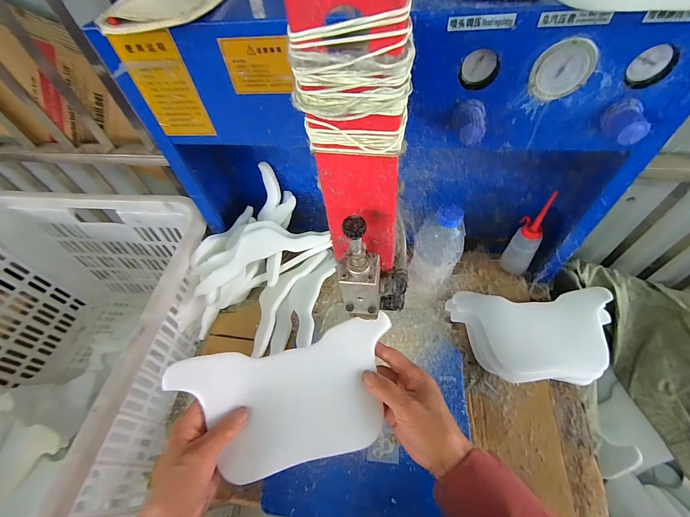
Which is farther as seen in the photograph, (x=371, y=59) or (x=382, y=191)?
(x=382, y=191)

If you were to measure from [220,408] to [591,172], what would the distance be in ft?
2.122

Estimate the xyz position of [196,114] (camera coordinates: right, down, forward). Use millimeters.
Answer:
(-201, -194, 421)

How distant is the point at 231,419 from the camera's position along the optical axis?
337 millimetres

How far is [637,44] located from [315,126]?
1.099ft

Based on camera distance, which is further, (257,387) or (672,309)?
(672,309)

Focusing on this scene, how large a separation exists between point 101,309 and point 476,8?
1133 millimetres

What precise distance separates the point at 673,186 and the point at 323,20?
28.82 inches

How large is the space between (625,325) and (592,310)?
0.669 feet

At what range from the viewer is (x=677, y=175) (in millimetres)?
552

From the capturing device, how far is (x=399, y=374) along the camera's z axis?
0.373 meters

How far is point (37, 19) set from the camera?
0.545 meters

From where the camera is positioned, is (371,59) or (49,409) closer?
(371,59)

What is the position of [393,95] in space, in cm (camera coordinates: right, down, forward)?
(2.7, -9.1, 17.5)

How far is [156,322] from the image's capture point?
500 mm

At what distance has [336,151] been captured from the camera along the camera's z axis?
0.211m

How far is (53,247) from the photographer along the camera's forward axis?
2.618 feet

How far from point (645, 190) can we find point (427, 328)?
1.656 feet

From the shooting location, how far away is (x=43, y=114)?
627 mm

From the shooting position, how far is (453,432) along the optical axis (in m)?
0.321

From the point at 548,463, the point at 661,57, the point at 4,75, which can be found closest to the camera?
the point at 661,57

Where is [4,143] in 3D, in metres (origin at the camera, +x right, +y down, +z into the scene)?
(-0.786, -0.265, 0.721)

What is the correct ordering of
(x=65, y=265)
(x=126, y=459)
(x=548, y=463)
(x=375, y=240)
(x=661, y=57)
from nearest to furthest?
(x=375, y=240)
(x=661, y=57)
(x=548, y=463)
(x=126, y=459)
(x=65, y=265)
